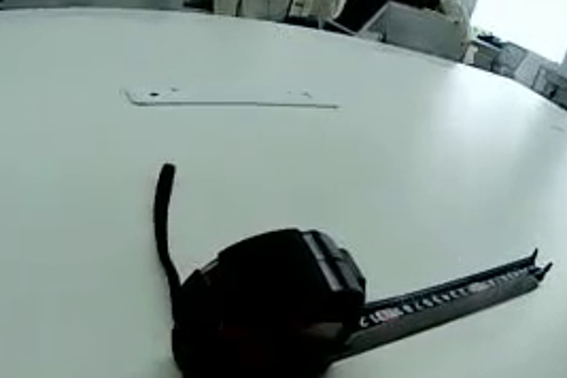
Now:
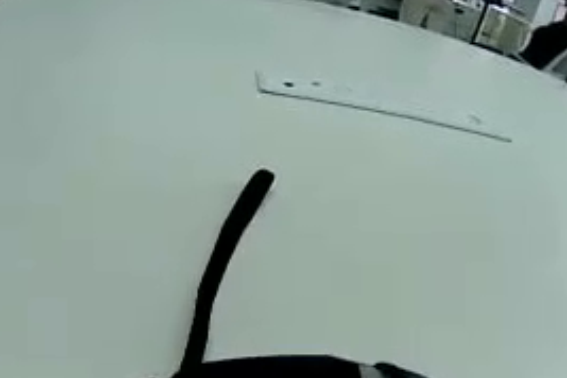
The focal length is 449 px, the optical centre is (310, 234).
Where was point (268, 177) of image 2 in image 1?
[171, 169]
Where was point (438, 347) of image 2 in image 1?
hidden
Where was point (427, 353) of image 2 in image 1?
hidden
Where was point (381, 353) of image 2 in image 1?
hidden
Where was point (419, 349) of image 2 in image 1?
hidden
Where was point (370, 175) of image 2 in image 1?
[240, 155]
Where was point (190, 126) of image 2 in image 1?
[94, 142]
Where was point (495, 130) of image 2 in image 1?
[326, 101]
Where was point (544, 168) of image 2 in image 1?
[371, 124]
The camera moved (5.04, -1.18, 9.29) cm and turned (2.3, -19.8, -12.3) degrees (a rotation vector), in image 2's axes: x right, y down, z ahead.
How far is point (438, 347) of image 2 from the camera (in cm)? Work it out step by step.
Match in image 1: hidden, so can't triangulate
Depth by eye ≈ 21.2 cm
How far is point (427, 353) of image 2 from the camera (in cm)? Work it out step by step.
Match in image 1: hidden, so can't triangulate
Depth by eye ≈ 20.8 cm
